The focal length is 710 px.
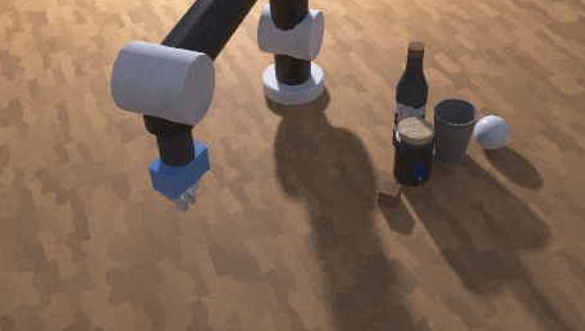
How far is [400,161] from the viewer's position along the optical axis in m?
1.306

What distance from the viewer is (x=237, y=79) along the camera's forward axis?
1.613m

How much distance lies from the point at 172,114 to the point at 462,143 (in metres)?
0.607

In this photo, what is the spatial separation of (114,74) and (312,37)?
56.1 centimetres

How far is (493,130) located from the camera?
4.468ft

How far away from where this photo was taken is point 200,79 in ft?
3.285

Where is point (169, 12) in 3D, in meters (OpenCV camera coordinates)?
(-0.323, -0.404, 1.848)

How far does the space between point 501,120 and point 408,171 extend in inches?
8.80

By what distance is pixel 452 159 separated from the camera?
54.00 inches

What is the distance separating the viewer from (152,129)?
3.400 feet

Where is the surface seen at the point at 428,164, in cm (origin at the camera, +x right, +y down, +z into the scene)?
(24.9, -0.3, 130.4)

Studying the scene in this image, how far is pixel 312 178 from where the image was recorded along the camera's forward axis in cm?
136.5

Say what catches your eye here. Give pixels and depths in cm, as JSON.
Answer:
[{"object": "cup", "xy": [453, 134], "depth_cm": 132.1}, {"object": "jar", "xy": [414, 151], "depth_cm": 127.2}, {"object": "block", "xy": [389, 194], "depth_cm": 127.8}, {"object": "bottle", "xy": [411, 88], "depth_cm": 131.2}]

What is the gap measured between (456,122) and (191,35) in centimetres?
59.6

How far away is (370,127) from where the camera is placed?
1.473 meters
